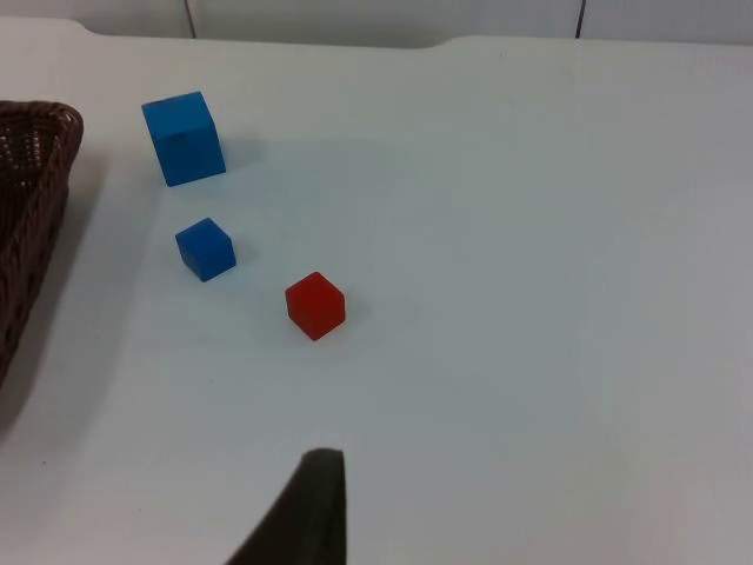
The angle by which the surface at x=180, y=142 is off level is 88 deg.
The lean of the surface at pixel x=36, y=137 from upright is 22 deg.
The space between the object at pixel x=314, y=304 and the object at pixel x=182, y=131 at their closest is 17 centimetres.
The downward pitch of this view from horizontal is 48 deg.
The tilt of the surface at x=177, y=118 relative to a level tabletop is 0 deg.
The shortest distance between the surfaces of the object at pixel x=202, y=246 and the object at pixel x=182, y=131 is 9 centimetres.
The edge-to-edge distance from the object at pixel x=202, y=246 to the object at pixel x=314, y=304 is 7 centimetres.
